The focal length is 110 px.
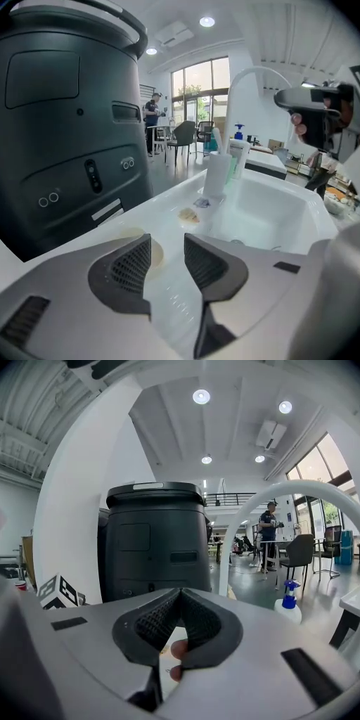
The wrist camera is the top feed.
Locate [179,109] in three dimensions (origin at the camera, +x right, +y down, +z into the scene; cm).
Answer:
(5.5, -369.7, 504.1)

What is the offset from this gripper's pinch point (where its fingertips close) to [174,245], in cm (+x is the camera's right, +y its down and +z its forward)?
(-0.2, 5.7, 5.4)

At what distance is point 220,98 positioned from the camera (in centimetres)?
391.1

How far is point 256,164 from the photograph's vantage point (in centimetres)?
70.0

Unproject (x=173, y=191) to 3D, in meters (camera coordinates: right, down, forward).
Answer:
(-0.017, 0.028, 0.272)

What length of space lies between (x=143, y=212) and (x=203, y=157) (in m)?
2.825

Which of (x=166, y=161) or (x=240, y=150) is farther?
(x=166, y=161)

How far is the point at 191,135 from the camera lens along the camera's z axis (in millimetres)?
1789

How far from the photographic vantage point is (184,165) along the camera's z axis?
7.172 feet

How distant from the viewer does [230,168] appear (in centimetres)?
33.2

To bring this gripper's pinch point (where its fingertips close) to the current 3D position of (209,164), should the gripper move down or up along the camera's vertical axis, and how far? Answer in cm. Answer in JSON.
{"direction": "up", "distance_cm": 9.6}

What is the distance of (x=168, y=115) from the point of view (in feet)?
17.520

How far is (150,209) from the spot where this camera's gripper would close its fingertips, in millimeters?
119

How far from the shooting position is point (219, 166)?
0.259 meters

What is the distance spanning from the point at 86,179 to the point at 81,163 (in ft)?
0.132

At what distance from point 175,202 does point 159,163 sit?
2.124m

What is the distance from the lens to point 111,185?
0.260 m

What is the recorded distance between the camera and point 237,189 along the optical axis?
0.363 metres

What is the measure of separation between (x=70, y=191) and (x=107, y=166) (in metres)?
0.110

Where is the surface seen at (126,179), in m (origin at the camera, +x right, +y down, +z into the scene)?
(-0.168, -0.001, 0.311)

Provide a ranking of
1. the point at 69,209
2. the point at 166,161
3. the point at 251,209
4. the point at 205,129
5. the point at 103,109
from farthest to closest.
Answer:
the point at 205,129 > the point at 166,161 > the point at 251,209 > the point at 103,109 > the point at 69,209

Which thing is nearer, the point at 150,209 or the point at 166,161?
the point at 150,209

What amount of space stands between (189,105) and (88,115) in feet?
19.107

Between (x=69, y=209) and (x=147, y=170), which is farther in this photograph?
(x=147, y=170)

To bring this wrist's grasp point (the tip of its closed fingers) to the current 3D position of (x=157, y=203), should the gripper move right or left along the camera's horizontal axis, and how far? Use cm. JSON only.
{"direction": "left", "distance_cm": 4.5}

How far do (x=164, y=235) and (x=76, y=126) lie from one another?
0.283m

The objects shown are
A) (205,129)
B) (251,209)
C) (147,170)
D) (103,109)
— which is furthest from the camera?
(205,129)
